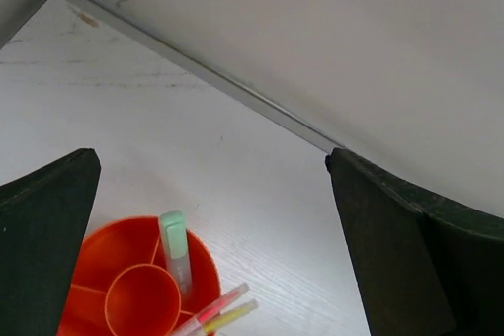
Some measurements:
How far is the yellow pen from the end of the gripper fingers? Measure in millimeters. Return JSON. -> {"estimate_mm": 253}
